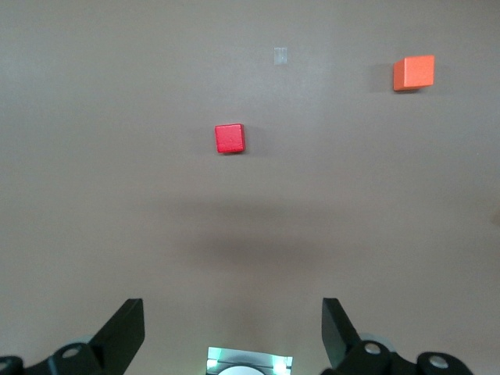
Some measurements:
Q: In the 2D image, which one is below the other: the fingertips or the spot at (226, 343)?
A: the spot at (226, 343)
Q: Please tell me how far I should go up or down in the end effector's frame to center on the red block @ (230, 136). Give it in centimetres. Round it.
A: up by 13 centimetres
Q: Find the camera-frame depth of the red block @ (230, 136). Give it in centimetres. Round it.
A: 56 centimetres
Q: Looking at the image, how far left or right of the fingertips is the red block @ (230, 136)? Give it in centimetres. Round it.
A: left by 3 centimetres
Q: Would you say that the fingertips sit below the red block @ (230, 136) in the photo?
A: yes
